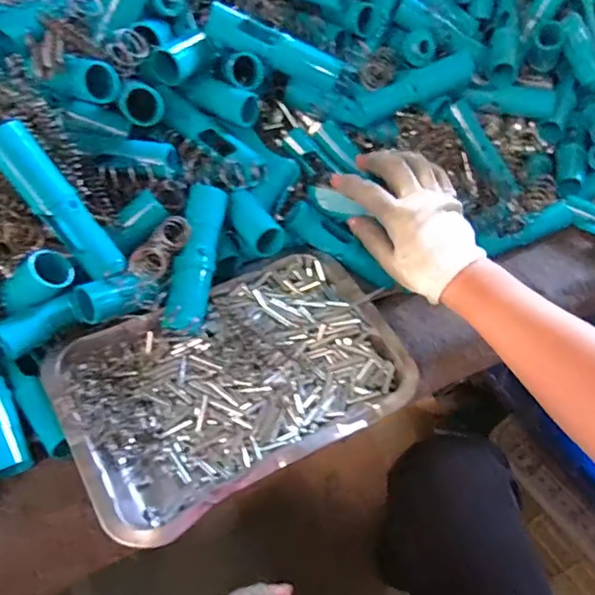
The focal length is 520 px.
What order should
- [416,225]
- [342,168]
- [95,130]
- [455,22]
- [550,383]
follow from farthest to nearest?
[455,22] > [342,168] > [95,130] > [416,225] > [550,383]

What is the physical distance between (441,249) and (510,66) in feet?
0.914

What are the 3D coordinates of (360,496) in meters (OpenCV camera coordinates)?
(0.139, 0.425, 1.056)

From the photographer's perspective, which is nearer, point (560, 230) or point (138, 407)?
point (138, 407)

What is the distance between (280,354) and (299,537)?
0.771m

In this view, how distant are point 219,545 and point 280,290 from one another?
0.736 metres

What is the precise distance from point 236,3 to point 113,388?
37.8 cm

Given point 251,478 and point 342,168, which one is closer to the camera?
point 251,478

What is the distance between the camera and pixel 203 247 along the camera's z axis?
1.444 feet

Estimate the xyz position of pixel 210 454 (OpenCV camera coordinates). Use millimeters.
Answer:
(-62, 121, 395)

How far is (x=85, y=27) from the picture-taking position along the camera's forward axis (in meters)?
0.490

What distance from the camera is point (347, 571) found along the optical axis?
1029mm

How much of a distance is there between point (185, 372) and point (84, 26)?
0.309 meters

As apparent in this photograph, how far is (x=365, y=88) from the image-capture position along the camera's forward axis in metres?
0.526

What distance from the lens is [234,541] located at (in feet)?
3.322

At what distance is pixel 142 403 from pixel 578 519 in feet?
2.058

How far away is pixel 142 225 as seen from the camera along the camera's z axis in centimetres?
45.6

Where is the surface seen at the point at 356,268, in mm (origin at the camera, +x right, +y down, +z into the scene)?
(61, -25, 497)

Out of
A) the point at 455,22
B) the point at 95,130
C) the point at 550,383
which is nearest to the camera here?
the point at 550,383

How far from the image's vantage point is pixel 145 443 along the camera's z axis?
0.399 m

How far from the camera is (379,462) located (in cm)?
105.6

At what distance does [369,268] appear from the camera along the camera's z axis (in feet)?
1.624

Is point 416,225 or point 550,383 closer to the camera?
point 550,383
